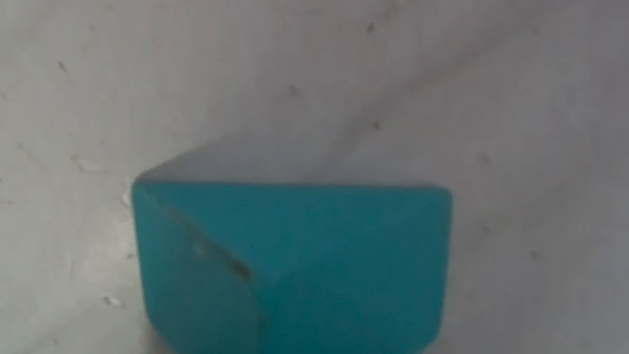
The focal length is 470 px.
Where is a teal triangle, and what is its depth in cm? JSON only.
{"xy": [294, 295], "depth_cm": 6.3}
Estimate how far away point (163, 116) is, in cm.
8.6
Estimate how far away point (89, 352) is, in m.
0.10
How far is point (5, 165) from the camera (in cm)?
9.3
